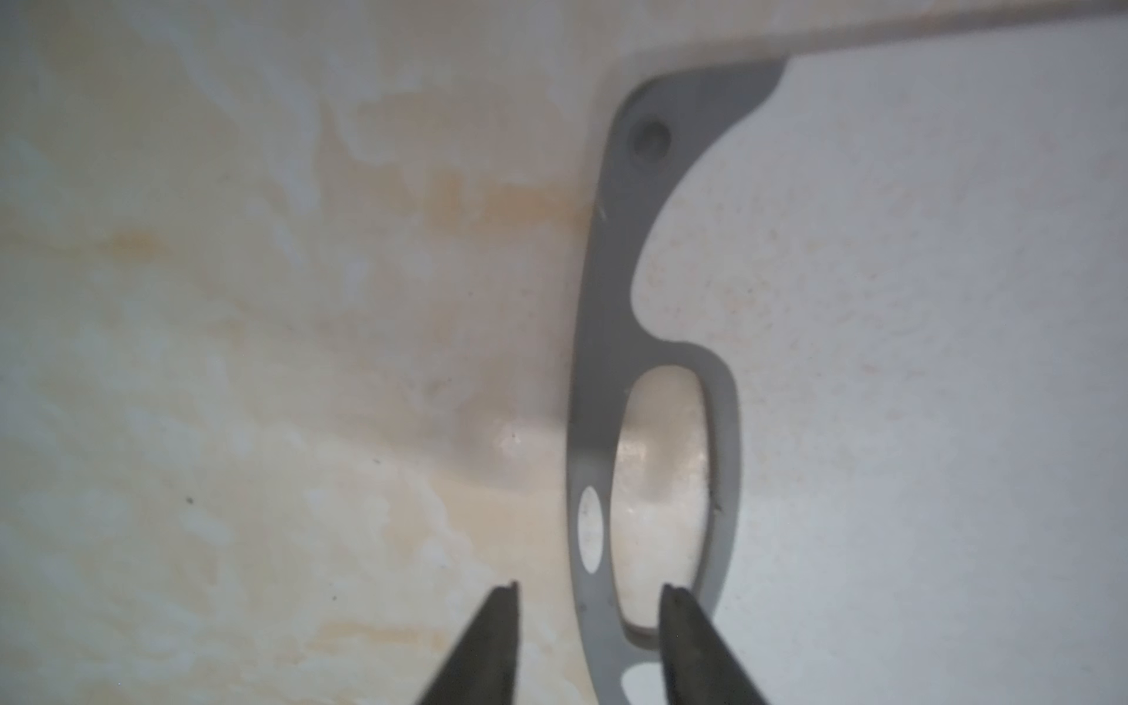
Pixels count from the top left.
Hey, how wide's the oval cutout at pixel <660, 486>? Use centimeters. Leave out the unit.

2.5

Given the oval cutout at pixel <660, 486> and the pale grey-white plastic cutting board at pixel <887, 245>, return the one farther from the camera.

oval cutout

